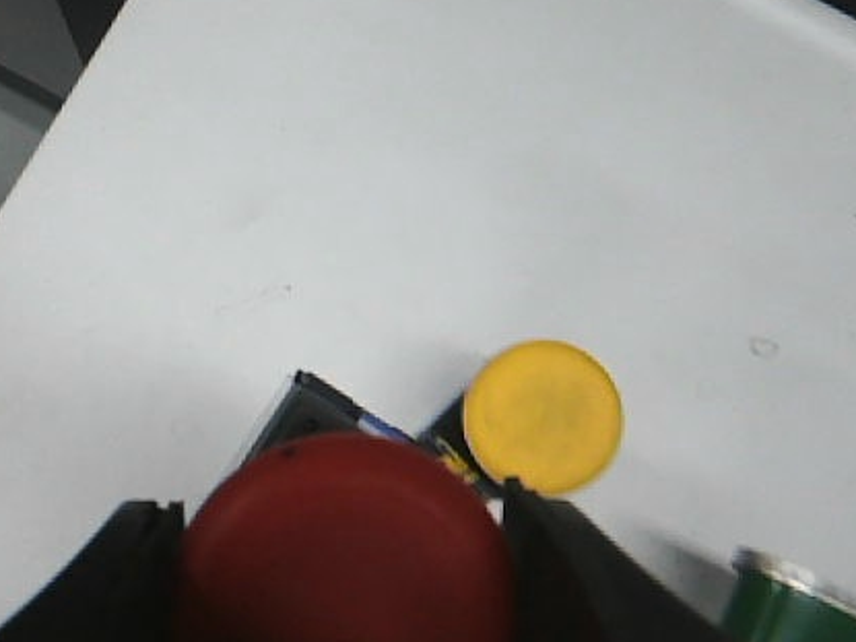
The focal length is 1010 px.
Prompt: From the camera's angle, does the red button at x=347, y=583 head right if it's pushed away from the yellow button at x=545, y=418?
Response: no

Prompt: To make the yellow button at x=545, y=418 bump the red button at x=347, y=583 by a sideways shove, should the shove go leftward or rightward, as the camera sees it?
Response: leftward

